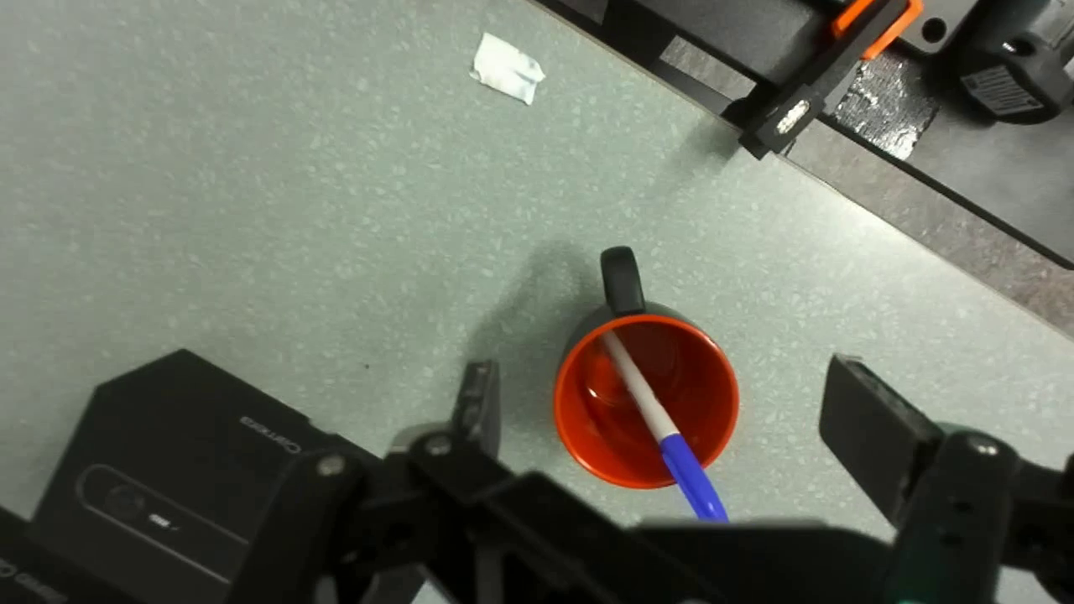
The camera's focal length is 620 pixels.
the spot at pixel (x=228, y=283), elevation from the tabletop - 0 cm
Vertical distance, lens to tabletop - 37 cm
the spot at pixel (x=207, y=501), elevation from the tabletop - 8 cm
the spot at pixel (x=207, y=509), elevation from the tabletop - 8 cm
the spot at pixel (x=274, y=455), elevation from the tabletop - 5 cm
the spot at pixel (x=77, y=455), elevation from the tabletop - 8 cm
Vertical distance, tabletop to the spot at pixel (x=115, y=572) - 8 cm
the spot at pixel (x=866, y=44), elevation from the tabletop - 4 cm
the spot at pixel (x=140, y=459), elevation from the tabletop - 8 cm
